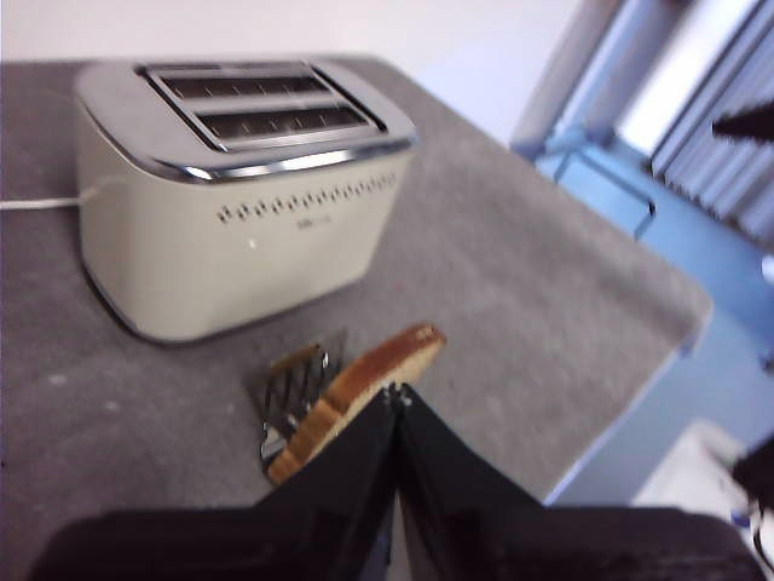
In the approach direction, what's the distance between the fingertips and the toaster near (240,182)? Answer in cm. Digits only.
24.1

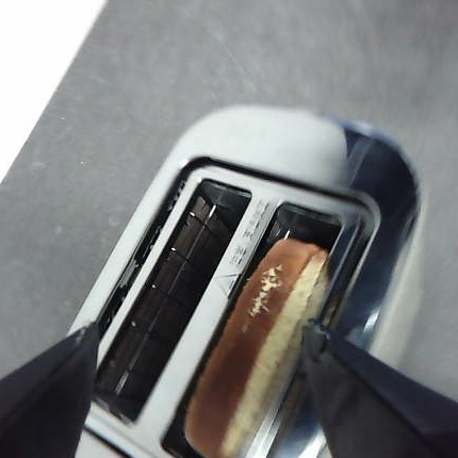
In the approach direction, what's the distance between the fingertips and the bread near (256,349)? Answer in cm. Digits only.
5.5

